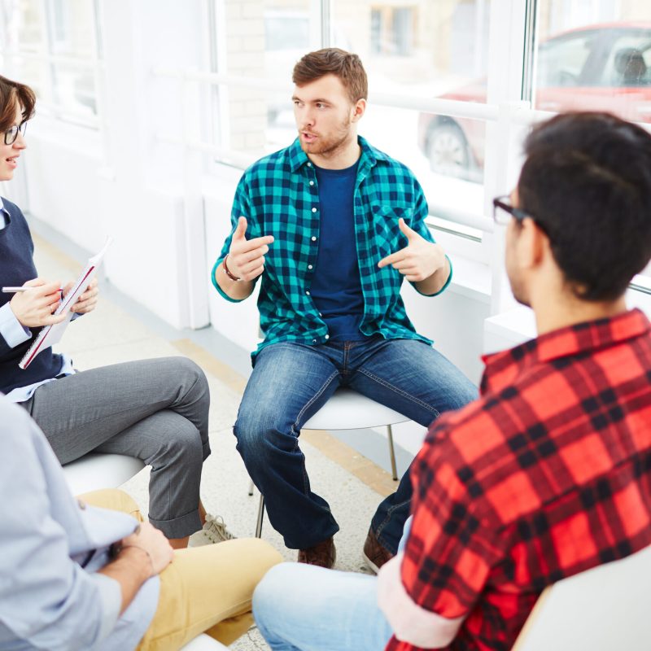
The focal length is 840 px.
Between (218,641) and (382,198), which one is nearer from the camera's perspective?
(218,641)

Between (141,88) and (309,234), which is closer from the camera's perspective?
(309,234)

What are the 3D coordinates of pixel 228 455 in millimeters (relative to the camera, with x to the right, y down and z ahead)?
(-297, 397, 2582)

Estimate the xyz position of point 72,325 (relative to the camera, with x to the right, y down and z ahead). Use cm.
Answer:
(-110, 0, 366)

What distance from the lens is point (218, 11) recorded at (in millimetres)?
3529

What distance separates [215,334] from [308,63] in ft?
5.67

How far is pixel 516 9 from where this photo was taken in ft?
7.09

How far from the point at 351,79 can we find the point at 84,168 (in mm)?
3058

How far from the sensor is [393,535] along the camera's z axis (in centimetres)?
194

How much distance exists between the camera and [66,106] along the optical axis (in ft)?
18.6

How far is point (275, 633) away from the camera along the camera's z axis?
1.18 meters

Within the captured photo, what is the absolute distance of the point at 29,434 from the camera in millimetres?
940

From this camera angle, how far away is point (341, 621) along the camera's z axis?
112 centimetres

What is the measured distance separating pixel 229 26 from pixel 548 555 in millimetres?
3175

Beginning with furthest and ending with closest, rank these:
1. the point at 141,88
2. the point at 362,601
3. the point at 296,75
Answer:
the point at 141,88
the point at 296,75
the point at 362,601

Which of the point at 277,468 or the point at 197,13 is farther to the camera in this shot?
the point at 197,13

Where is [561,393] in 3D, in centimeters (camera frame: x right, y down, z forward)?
(23, 7, 83)

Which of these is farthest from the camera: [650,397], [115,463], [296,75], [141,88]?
[141,88]

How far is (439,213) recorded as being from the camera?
91.2 inches

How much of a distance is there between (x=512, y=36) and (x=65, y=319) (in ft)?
4.36

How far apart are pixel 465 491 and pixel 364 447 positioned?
180 cm

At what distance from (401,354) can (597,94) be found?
93 cm

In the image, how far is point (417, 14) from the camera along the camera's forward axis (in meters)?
5.25
